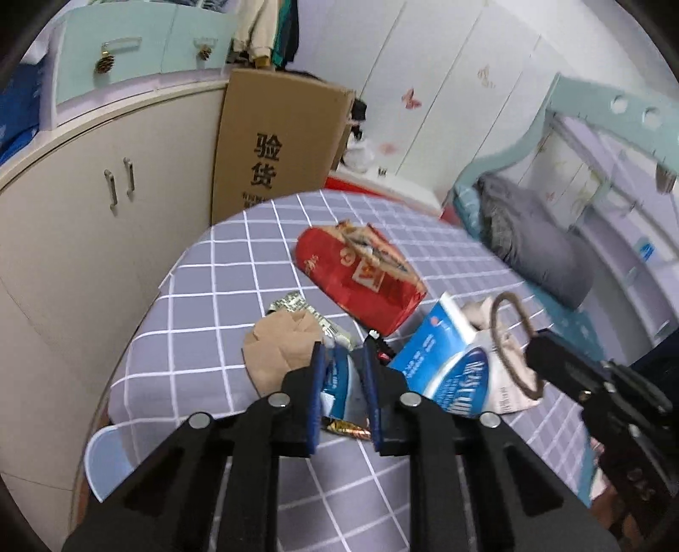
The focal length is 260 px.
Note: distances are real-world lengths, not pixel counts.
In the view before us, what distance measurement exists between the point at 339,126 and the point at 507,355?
87.3 cm

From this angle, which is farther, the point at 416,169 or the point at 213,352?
the point at 416,169

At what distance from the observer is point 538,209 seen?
124.5 cm

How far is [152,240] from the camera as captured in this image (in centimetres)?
68.2

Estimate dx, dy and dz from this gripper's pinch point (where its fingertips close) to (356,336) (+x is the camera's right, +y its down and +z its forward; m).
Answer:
(0.013, 0.011, 0.089)

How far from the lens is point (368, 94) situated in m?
1.21

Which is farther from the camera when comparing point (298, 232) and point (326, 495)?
point (298, 232)

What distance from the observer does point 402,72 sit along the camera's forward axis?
108.9 centimetres

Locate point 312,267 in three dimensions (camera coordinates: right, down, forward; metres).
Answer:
(-0.027, -0.015, 0.243)

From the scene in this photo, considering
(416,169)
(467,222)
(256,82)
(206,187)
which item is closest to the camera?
(256,82)

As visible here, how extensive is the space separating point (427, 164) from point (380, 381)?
1.68 meters

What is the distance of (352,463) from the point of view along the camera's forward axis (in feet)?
0.47

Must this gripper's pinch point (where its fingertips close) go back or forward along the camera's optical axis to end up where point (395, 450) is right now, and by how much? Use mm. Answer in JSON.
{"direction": "back", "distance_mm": 64}

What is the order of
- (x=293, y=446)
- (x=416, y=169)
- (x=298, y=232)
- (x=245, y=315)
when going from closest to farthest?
1. (x=293, y=446)
2. (x=245, y=315)
3. (x=298, y=232)
4. (x=416, y=169)

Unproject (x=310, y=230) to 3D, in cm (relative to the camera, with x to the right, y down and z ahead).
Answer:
(-3.0, -5.1, 24.6)

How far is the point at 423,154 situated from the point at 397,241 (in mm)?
1392

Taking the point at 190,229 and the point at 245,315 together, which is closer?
the point at 245,315

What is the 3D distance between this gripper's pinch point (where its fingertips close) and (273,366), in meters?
0.06

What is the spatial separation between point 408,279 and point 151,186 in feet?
2.52

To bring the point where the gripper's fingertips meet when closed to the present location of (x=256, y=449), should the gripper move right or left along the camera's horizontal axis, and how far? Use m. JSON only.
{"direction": "left", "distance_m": 0.022}

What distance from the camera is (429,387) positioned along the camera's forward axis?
0.577 feet

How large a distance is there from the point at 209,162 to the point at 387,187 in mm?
901

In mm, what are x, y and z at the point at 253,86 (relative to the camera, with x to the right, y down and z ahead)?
(-303, -678, 672)

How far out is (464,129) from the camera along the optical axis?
1264mm

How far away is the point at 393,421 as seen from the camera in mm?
72

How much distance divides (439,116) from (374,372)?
1.65 meters

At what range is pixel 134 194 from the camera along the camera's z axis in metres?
0.51
